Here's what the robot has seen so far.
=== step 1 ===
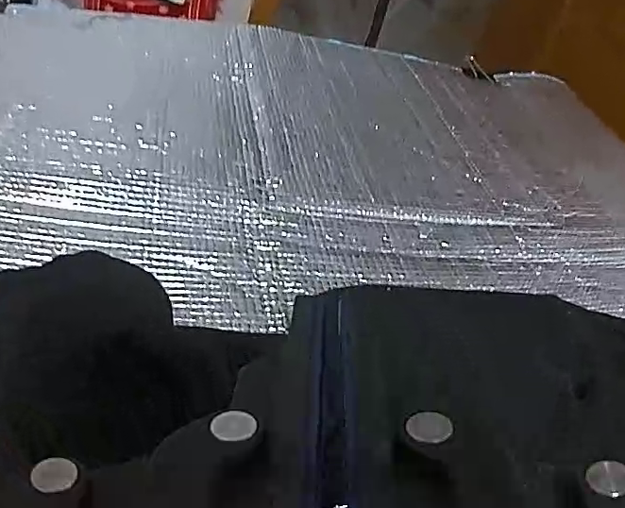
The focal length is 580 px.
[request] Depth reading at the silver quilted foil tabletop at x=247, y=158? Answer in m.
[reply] The silver quilted foil tabletop at x=247, y=158 sits 0.437m from the camera.
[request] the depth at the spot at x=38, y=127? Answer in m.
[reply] The distance from the camera to the spot at x=38, y=127 comes out to 0.400m.
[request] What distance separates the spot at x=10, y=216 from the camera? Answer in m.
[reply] The spot at x=10, y=216 has a depth from the camera of 0.330m.
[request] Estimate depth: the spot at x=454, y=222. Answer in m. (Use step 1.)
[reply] The scene depth at the spot at x=454, y=222 is 0.445m.
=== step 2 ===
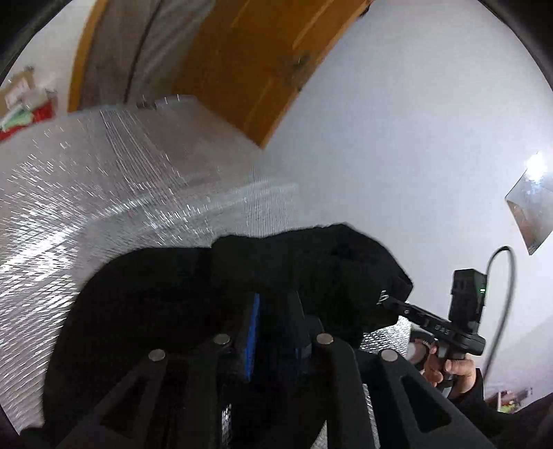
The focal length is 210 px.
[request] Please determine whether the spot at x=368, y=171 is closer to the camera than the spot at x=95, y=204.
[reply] no
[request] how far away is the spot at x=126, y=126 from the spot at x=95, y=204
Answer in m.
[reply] The 3D distance between the spot at x=95, y=204 and the spot at x=126, y=126 comes to 0.185m.
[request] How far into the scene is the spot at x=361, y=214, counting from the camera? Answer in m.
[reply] The spot at x=361, y=214 lies at roughly 0.904m from the camera.
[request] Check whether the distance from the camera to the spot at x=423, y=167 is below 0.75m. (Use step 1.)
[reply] yes
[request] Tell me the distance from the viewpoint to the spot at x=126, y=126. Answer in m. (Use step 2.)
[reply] The picture puts the spot at x=126, y=126 at a depth of 0.250m.
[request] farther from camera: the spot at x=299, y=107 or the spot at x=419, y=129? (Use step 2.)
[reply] Depth comparison of the spot at x=299, y=107 and the spot at x=419, y=129: the farther is the spot at x=299, y=107.
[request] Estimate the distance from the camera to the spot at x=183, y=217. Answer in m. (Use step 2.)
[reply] The range from the camera to the spot at x=183, y=217 is 0.213m.
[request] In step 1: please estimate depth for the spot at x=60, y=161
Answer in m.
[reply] The spot at x=60, y=161 has a depth from the camera of 0.377m.
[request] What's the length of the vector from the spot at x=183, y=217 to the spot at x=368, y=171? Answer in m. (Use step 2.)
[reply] The spot at x=368, y=171 lies at a distance from the spot at x=183, y=217 of about 0.825m.
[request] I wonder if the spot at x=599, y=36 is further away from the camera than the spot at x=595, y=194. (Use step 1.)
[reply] yes
